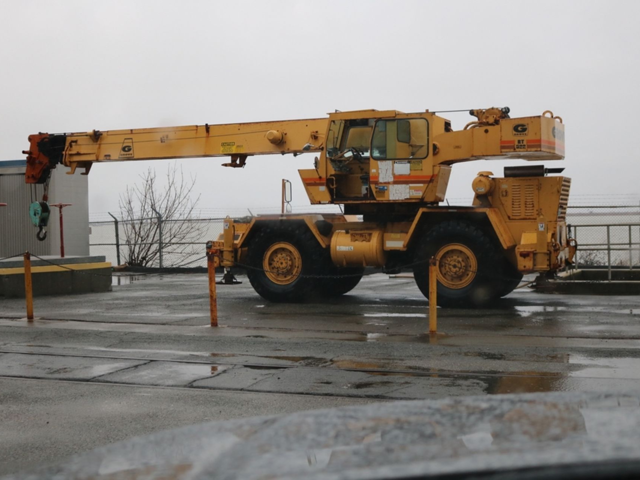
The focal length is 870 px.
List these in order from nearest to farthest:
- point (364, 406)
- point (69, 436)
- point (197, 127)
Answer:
point (364, 406) < point (69, 436) < point (197, 127)

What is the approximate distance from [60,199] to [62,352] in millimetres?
15355

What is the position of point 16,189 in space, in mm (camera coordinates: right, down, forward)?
(-8510, -1420, 24650)

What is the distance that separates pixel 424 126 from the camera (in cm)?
1433

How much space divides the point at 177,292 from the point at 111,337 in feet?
23.2

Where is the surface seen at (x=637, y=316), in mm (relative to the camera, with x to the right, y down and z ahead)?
(4640, 1113, 12711)

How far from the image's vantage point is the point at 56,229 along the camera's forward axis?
24.5m

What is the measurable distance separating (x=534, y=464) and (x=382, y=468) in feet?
0.94

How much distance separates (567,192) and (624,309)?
2065mm

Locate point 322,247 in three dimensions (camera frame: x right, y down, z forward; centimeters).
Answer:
(4, 13, 1518)

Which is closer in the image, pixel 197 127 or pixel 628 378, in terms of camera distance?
pixel 628 378

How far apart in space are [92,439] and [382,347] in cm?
454

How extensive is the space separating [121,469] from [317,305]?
13.2m

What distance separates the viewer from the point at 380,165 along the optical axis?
14517 mm

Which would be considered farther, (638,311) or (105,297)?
(105,297)

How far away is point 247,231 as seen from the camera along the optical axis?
1594cm

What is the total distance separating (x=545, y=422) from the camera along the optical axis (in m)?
1.98

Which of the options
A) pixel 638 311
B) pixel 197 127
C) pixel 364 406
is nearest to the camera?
pixel 364 406

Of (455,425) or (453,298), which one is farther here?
(453,298)

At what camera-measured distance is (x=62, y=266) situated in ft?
56.7

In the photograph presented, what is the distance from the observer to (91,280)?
61.0ft

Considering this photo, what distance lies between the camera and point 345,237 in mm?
14917

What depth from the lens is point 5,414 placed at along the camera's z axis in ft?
22.3
